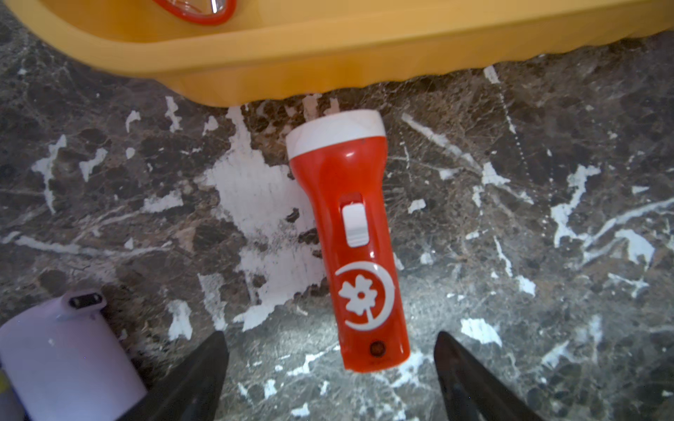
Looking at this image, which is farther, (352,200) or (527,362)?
(527,362)

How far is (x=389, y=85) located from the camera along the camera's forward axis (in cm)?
14.2

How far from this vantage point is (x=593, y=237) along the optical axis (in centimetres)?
14.2

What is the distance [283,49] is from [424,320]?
14.8cm

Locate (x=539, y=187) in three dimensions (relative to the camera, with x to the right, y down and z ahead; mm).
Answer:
(125, -12, 141)

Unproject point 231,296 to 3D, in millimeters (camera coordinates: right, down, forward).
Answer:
(-60, 50, 142)

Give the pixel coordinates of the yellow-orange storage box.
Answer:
(328,72)

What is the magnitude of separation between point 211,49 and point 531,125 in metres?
0.170

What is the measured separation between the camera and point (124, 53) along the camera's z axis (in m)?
0.068

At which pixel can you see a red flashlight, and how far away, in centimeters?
(346,236), 10.4 centimeters

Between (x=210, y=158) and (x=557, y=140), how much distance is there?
20.8 cm

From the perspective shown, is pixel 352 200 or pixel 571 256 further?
pixel 571 256

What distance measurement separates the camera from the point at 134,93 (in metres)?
0.140

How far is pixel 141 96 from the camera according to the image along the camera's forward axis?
0.458ft

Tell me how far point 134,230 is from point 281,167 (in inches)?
3.73

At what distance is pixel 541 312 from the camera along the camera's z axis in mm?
143

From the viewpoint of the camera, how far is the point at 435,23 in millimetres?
69

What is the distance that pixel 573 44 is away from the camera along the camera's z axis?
0.389 ft

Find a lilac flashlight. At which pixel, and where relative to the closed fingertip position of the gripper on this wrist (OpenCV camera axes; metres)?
[65, 365], offset (-0.127, 0.019, 0.017)

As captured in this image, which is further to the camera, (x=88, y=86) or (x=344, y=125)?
(x=88, y=86)
